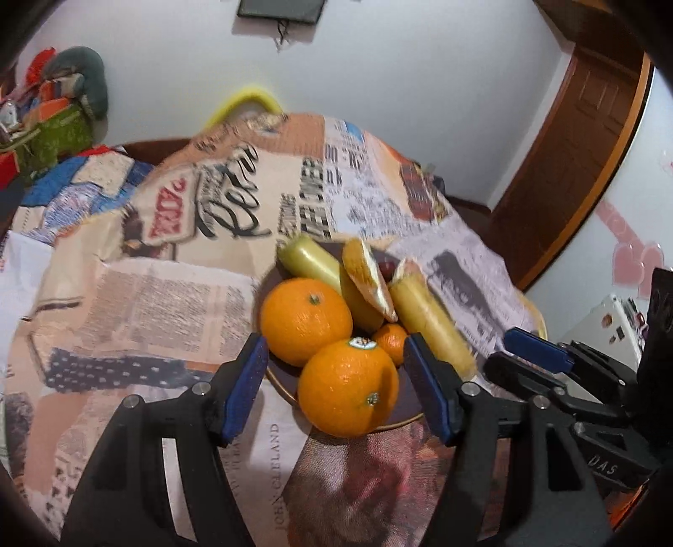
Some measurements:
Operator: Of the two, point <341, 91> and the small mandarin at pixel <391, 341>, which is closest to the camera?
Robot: small mandarin at pixel <391, 341>
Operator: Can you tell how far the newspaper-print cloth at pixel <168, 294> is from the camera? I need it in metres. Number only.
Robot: 0.184
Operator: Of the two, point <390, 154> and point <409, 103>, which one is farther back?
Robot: point <409, 103>
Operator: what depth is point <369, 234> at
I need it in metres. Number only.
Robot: 0.358
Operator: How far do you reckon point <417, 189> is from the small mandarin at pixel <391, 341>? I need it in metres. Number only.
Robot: 0.423
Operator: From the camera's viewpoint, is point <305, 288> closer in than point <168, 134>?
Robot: yep
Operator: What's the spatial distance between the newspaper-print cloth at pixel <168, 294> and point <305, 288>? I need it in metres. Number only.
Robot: 0.120
